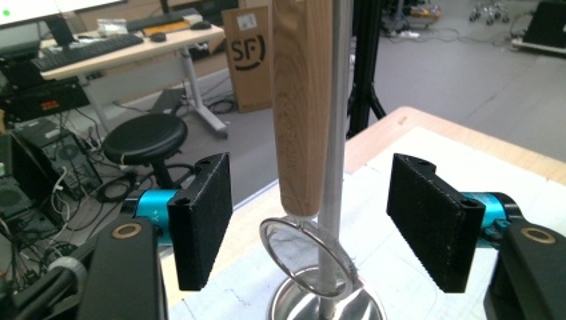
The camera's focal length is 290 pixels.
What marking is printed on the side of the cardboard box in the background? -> The box has the black letters "SF" printed on it, partly encircled by a curved line.
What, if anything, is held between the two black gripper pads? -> Nothing; the gripper is open
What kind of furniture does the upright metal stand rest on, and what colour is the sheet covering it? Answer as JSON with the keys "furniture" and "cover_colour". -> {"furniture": "table", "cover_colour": "white"}
Which is farther out, point (82, 146) or the wooden handle at (302, 106)? Use a full sentence. -> Out of point (82, 146) and the wooden handle at (302, 106), the one further from the camera is point (82, 146).
